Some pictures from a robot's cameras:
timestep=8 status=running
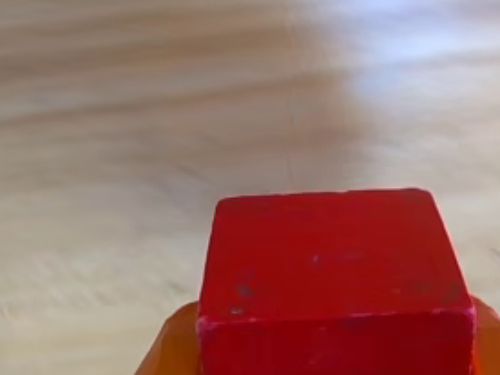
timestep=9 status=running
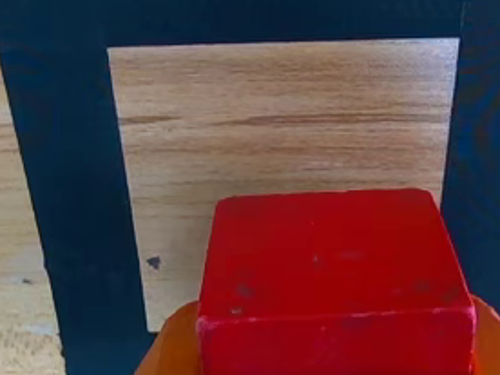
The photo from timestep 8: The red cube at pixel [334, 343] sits 104mm from the camera.
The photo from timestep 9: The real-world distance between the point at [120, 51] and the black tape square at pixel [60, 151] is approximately 24mm.
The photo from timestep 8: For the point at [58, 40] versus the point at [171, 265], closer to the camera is the point at [58, 40].
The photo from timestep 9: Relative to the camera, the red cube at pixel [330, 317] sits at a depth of 103mm.
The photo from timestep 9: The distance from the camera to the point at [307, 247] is 118mm.
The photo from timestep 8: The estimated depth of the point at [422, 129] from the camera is 173mm.
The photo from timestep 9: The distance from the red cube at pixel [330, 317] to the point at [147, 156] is 55mm.
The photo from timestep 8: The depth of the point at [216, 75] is 163mm.
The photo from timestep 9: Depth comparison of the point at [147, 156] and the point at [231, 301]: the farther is the point at [147, 156].
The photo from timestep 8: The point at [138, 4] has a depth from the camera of 155mm.
